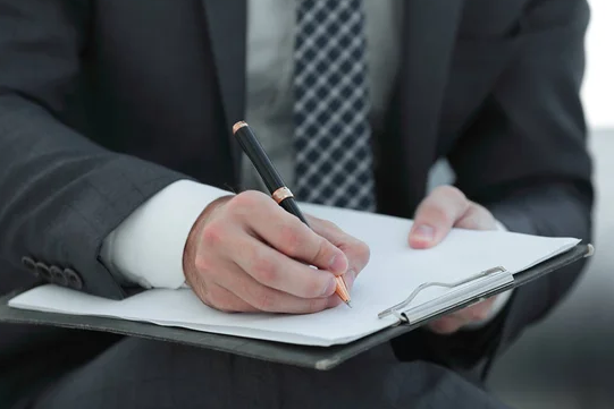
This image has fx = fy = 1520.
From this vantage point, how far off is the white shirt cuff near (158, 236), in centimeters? 97.0 centimeters.
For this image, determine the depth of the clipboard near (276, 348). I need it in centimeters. 84.6 centimeters.
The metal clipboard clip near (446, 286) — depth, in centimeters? 90.6 centimeters.
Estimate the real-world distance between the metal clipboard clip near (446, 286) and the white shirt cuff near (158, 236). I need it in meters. 0.190 meters.
